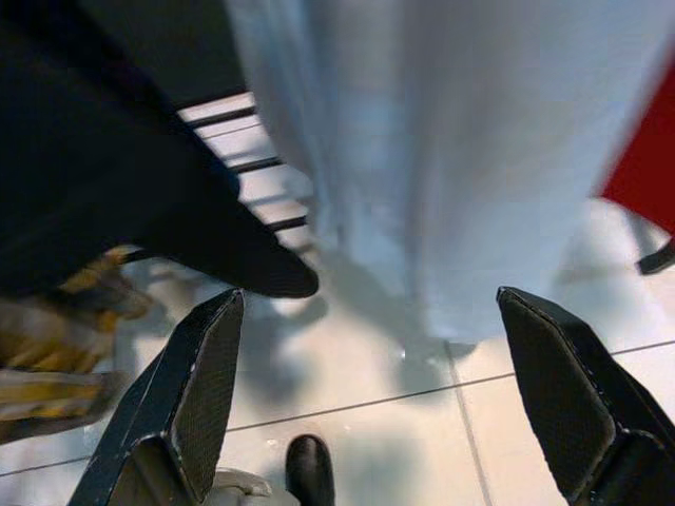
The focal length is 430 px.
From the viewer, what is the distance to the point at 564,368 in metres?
0.080

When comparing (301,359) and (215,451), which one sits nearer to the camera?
(215,451)

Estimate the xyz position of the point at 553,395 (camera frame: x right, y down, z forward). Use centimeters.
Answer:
(4.2, 2.9, 8.4)

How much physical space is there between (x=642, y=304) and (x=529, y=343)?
2.215 feet

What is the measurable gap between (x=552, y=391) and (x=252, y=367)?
616 mm

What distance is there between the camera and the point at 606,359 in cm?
7.7

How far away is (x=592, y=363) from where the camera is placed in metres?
0.076

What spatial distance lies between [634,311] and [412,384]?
0.343 m

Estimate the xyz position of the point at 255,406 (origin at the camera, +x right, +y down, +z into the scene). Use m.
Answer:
(-0.121, 0.237, 0.634)

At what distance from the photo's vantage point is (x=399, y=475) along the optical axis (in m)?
0.591

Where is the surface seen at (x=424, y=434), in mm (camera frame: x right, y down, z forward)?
(123, 267, 606)

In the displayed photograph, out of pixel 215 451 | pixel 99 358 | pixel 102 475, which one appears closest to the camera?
pixel 102 475

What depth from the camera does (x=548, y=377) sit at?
8.6cm

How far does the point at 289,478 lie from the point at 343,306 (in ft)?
0.827

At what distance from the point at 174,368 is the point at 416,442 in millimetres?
602

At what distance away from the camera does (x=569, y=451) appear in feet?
0.254

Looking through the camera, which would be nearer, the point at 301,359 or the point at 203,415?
the point at 203,415

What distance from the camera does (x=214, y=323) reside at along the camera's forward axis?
0.089 metres

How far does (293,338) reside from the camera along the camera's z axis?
660 mm

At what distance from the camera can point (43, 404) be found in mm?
496

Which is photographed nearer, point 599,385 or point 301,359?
point 599,385

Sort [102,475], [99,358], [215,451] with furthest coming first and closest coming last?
[99,358] > [215,451] > [102,475]

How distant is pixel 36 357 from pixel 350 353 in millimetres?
395
